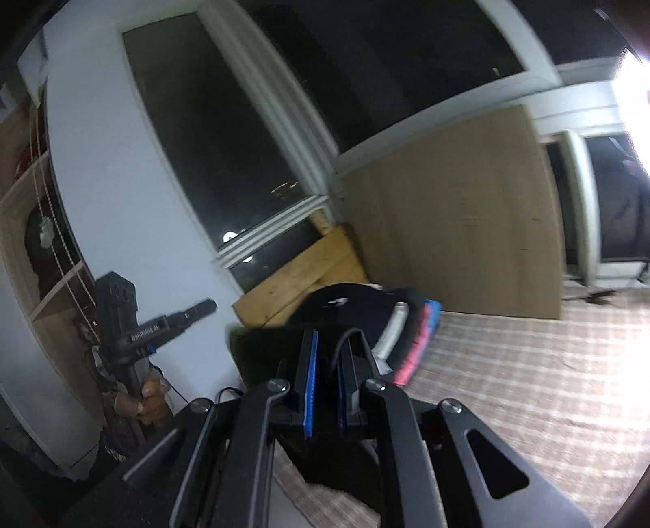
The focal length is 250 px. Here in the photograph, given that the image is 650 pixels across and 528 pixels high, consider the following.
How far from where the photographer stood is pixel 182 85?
55.0cm

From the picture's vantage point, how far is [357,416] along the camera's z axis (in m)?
0.07

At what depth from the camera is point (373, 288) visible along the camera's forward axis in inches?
20.71

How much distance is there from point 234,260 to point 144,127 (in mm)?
499

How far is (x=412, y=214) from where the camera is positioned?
54.4cm

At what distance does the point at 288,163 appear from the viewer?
76.1 cm

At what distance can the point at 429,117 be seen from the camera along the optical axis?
16.58 inches

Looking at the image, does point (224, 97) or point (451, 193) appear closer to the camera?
point (451, 193)

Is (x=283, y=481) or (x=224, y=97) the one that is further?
(x=224, y=97)

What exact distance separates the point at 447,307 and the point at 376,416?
568 mm

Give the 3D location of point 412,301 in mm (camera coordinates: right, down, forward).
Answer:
(183, 65, 514)

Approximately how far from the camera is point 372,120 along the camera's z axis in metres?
0.55

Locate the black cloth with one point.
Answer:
(264, 349)

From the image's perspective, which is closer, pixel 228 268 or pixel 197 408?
pixel 197 408

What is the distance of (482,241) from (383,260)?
29.5 centimetres

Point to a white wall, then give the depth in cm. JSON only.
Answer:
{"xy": [122, 211], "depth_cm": 47.1}

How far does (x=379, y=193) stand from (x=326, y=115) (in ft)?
0.98

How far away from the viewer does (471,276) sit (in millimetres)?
478

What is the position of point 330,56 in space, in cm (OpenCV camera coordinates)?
(1.1, -57.9, 49.4)
